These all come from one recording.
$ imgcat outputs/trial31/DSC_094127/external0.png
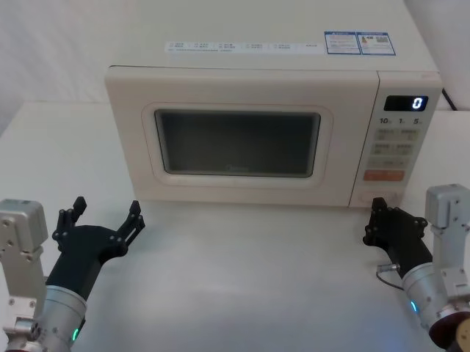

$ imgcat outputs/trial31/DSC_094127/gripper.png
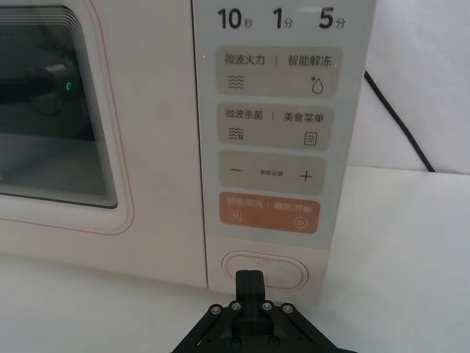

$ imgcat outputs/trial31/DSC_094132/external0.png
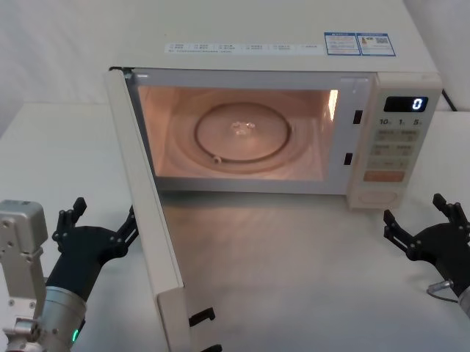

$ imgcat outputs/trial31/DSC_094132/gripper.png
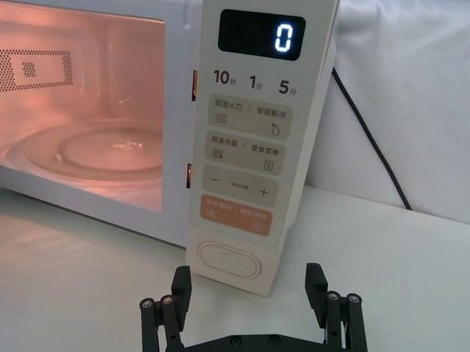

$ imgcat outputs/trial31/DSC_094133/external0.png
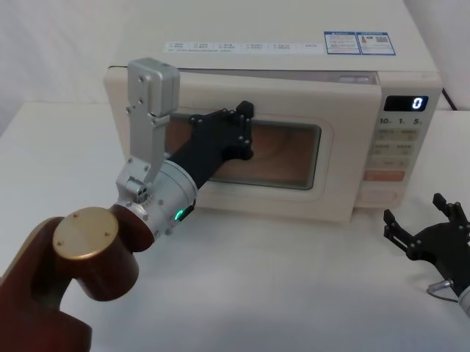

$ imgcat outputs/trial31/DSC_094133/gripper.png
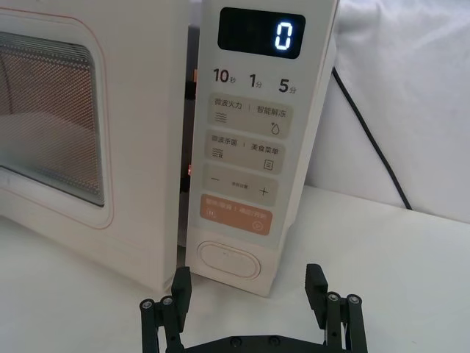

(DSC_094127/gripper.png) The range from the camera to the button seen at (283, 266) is 18.8 cm.
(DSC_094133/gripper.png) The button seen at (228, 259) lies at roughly 24.8 cm from the camera.
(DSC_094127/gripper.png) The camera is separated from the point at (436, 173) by 41.9 cm.
